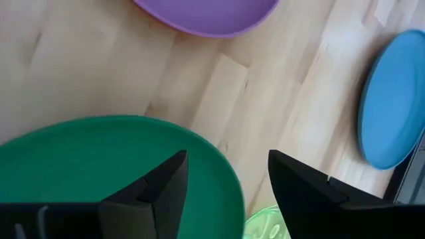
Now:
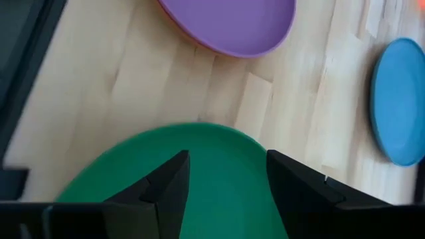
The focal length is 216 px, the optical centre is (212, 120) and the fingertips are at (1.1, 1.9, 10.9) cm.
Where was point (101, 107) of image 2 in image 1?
[14, 80]
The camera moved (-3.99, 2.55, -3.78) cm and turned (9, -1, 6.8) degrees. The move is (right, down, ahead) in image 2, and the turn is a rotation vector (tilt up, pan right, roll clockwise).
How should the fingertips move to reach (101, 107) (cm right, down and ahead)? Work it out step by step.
In image 1: (14, 80)
Lens distortion: small
With the camera's turn undone = (14, 80) rotated by (-9, 1, -6.8) degrees = (21, 137)
Shift in x = 21 - 101 = -80 px
Pixels from centre = 21 - 212 = -191 px
Depth = (focal length * move right - pixels from centre * move ahead) / shift = (216 * (-3.99) - (-191) * (-3.78)) / (-80) = (-861.84 - 721.98) / (-80) = -1583.82 / (-80) = 19.8 cm
Right of the camera = (x - centre x) * depth / focal length = (101 - 212) * 19.8 / 216 = -10.2 cm
Down from the camera = (y - centre y) * depth / focal length = (107 - 120) * 19.8 / 216 = -1.2 cm
Offset = (right, down, depth) - fingertips = (-10.2, -1.2, 19.8) - (1.1, 1.9, 10.9) = (-11.3, -3.1, 8.9) cm
Between the fingers? no
